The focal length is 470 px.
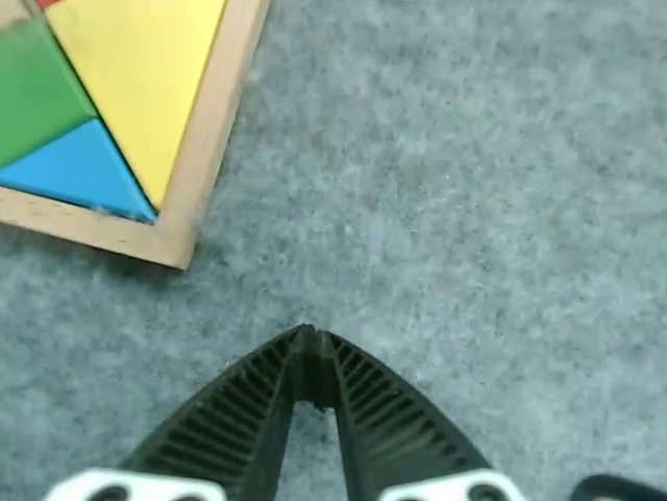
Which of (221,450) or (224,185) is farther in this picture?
(224,185)

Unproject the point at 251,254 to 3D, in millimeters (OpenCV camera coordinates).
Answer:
(-28, 1, 137)

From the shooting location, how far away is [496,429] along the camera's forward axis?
13.3 centimetres

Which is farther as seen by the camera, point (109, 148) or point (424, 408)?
point (109, 148)

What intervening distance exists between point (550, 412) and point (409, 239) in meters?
0.064

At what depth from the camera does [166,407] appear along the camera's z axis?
129 mm

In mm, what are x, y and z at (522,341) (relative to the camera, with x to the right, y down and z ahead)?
(51, 26, 137)

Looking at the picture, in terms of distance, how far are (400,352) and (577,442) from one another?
0.184ft

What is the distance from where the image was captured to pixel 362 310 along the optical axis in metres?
0.136

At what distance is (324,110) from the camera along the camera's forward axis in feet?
0.472

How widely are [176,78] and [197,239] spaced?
4.6 cm

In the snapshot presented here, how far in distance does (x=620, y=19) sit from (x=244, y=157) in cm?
13.0

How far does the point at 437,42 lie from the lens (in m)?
0.149

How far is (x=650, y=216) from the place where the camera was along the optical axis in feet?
0.474

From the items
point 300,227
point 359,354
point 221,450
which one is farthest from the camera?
point 300,227

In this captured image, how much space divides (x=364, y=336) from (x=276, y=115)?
0.071 m

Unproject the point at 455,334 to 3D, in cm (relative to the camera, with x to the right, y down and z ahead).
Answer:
(3.2, 2.4, 13.7)

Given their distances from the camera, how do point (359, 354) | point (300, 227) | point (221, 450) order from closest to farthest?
point (221, 450)
point (359, 354)
point (300, 227)

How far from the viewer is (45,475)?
0.125 m

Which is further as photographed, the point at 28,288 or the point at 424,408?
the point at 28,288

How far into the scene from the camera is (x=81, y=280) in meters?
0.133

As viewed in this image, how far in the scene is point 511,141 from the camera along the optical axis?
5.72 inches

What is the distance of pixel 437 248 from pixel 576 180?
0.160ft
